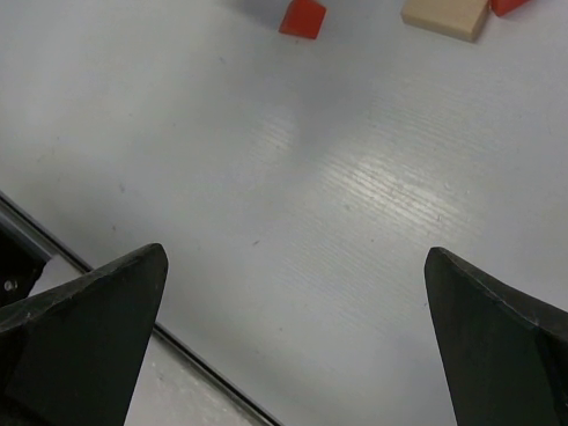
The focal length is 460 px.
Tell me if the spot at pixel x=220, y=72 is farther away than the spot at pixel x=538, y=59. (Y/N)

Y.

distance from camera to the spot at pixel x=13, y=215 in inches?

Approximately 20.2 in.

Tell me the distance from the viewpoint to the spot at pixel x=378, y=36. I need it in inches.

Approximately 14.1 in.

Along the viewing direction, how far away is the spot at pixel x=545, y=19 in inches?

Approximately 12.0 in.

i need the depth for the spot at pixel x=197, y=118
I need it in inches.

Approximately 16.8 in.

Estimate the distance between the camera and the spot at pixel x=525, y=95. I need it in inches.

Approximately 11.9 in.

